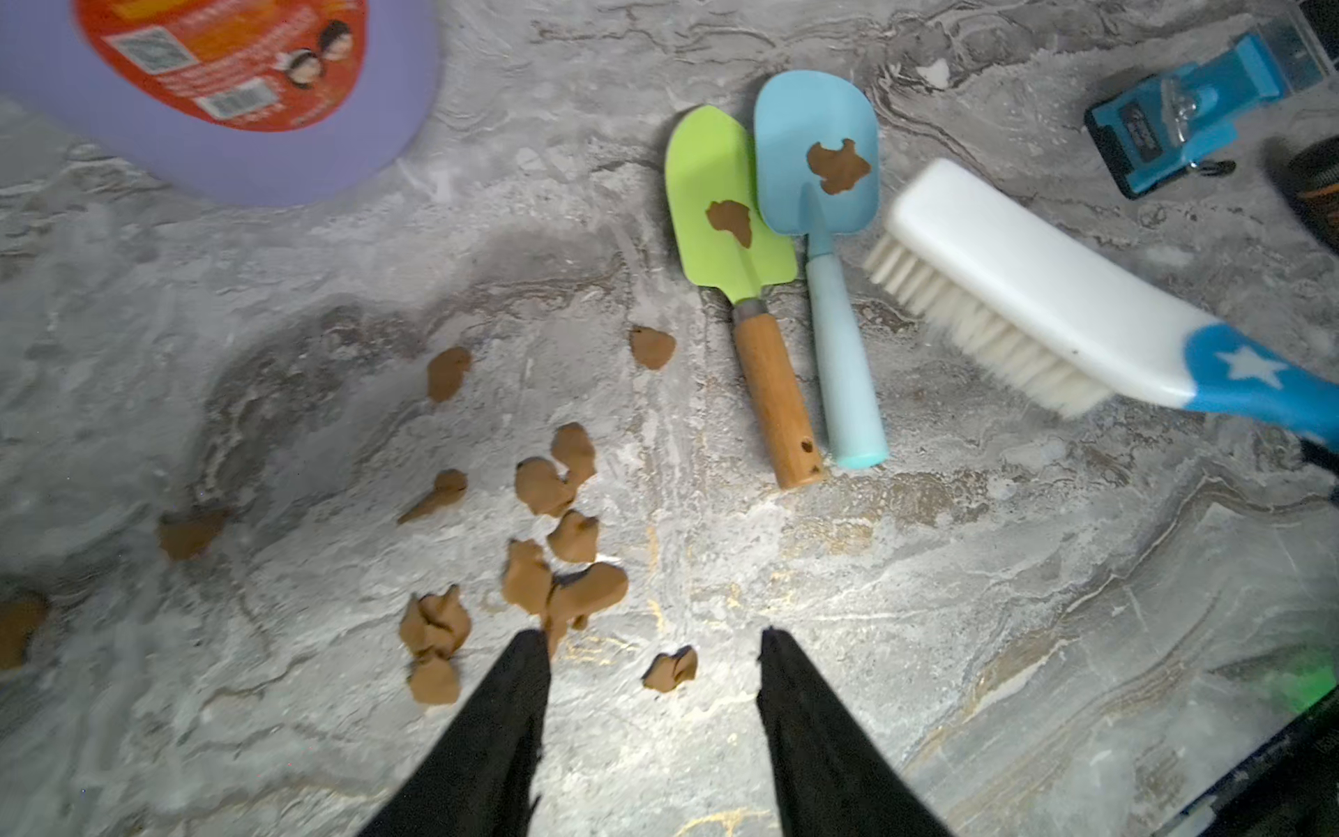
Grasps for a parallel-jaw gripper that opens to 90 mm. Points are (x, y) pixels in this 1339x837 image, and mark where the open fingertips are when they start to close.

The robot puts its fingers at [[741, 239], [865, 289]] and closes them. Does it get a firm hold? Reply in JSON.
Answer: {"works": true}

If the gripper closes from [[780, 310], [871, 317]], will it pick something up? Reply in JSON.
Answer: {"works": true}

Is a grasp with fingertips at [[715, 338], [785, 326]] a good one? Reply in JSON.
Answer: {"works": true}

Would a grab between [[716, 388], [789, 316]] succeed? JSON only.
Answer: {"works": true}

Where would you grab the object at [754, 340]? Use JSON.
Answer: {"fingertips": [[716, 340], [781, 325]]}

